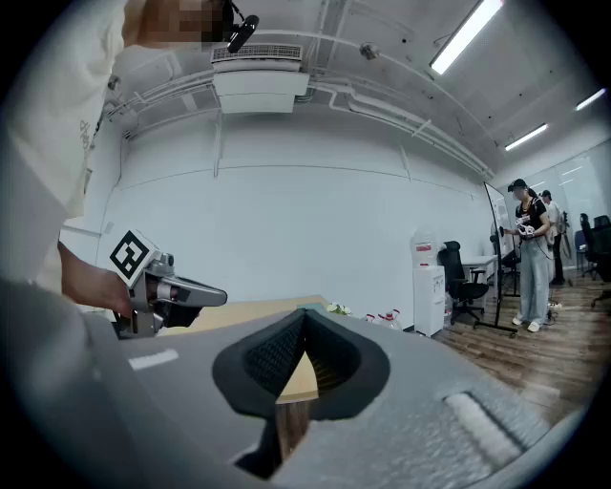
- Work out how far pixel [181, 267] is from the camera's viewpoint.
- 1137 mm.
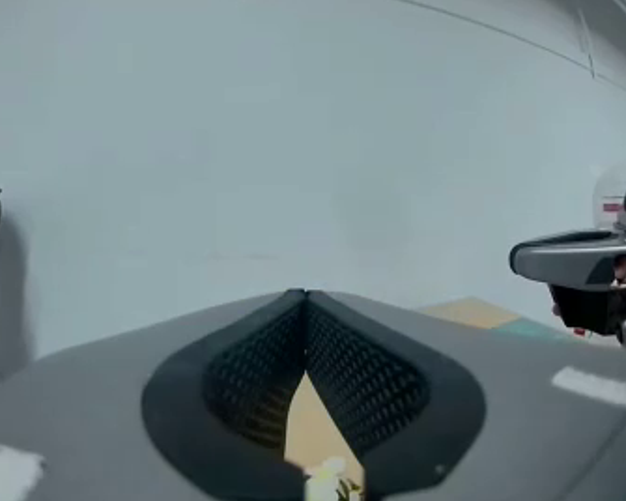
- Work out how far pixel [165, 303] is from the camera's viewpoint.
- 916 mm.
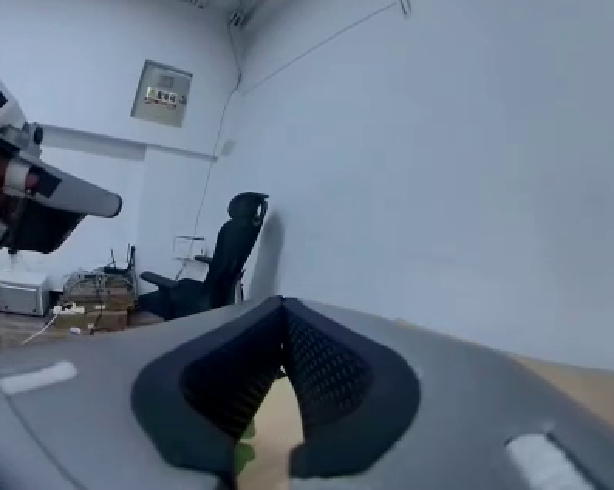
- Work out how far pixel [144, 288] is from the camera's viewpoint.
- 1739 mm.
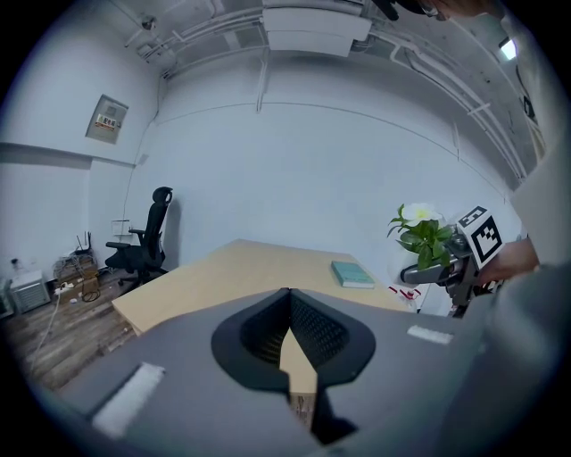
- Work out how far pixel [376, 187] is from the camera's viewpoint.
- 1033 mm.
